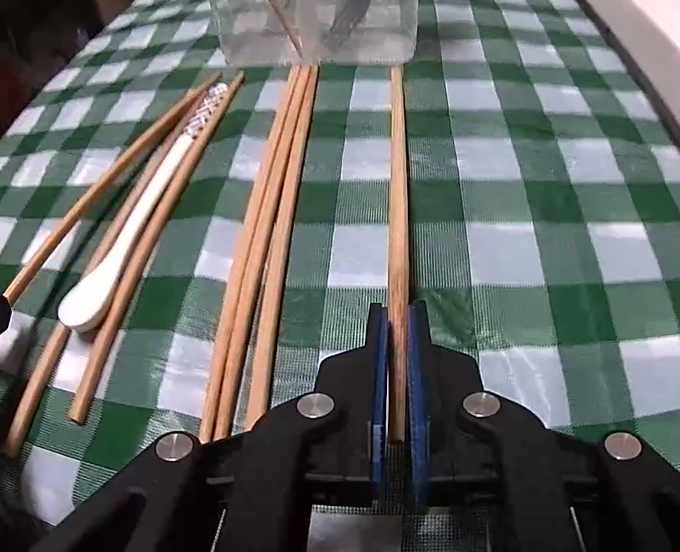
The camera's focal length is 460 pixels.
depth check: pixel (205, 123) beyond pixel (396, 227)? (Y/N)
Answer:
Y
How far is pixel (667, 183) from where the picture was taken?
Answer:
About 19.0 cm
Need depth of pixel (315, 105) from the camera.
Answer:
About 25.4 cm
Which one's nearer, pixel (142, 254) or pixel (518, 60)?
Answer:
Pixel (142, 254)
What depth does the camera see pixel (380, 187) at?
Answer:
About 21.0 cm
